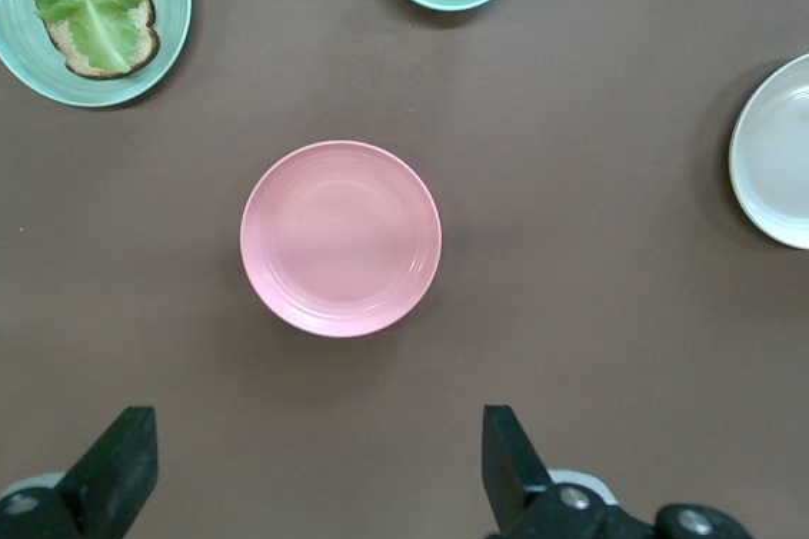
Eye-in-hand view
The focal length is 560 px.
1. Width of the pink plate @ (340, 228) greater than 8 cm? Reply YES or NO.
YES
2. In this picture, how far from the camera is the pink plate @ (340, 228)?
568 mm
